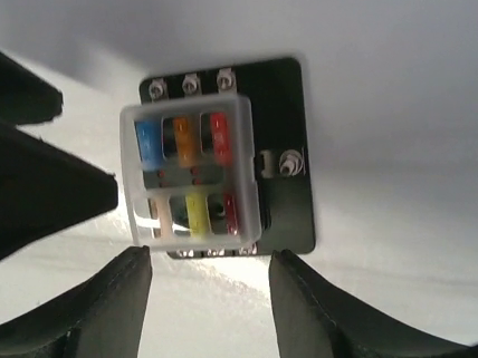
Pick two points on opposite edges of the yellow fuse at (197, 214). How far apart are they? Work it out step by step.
True size ≈ 1.7 cm
Edges: (195, 193), (200, 236)
Size in the image = √((200 - 195)² + (236 - 193)²) = 43 px
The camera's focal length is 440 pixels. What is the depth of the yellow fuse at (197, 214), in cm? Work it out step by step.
Depth = focal length · true size / size in the image = 440 · 1.7 / 43 = 17.4 cm
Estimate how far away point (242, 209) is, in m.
0.17
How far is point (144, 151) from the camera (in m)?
0.17
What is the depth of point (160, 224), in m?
0.18
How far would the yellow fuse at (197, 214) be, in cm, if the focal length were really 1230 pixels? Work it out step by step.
Depth = focal length · true size / size in the image = 1230 · 1.7 / 43 = 48.6 cm
